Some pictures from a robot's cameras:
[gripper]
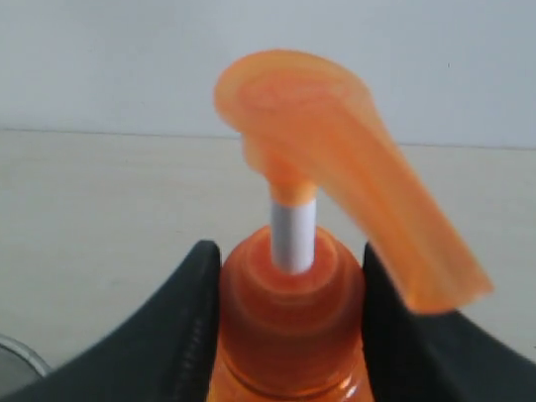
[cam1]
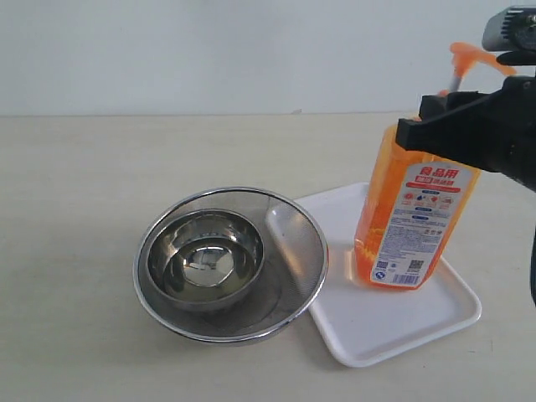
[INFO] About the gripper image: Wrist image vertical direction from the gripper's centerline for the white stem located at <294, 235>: up
